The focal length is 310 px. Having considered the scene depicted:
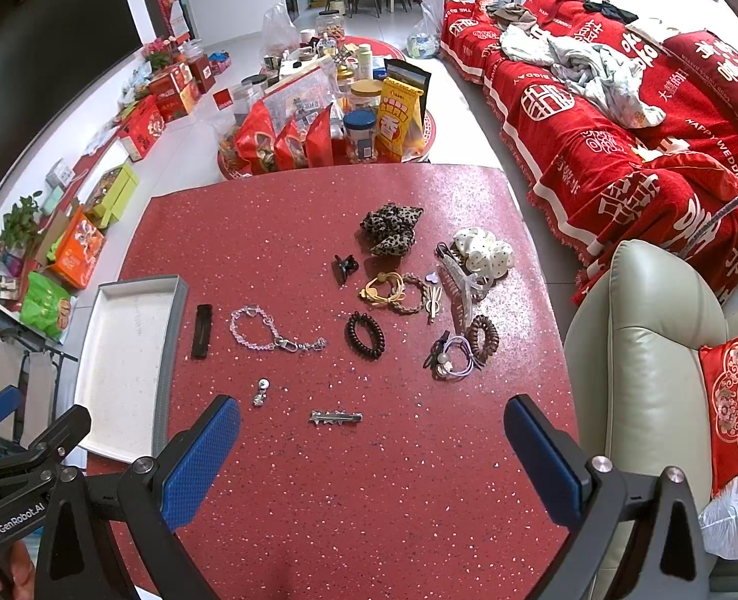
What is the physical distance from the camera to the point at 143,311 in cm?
42.4

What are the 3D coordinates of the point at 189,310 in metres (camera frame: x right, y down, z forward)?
(-0.277, 0.014, 0.427)

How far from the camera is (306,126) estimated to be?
786 mm

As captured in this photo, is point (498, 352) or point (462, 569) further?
point (498, 352)

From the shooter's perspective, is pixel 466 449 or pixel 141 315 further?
pixel 141 315

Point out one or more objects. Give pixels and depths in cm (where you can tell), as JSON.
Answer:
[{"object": "leopard-print scrunchie", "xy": [391, 229], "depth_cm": 44.2}, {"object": "black coil tie", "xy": [364, 334]}, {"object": "cream dotted scrunchie", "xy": [484, 254], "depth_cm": 41.8}, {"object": "silver barrette", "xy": [336, 416], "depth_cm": 34.7}, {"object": "black hair clip", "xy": [202, 330], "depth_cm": 40.5}, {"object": "beaded bracelet", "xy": [263, 329]}]

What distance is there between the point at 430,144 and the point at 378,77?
1.222 feet

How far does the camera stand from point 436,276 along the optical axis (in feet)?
1.44

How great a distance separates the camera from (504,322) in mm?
405

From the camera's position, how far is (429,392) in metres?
0.36

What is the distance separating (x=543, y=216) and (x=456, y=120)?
822mm

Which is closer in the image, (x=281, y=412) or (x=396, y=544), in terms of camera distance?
(x=396, y=544)

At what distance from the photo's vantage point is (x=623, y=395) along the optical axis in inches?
18.06

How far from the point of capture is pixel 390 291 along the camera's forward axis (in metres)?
0.43

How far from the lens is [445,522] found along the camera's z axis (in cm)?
28.9

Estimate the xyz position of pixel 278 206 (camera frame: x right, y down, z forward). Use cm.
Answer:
(-15.9, -16.4, 51.6)

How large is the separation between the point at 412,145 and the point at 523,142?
78.0 centimetres

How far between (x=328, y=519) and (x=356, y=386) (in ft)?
0.56
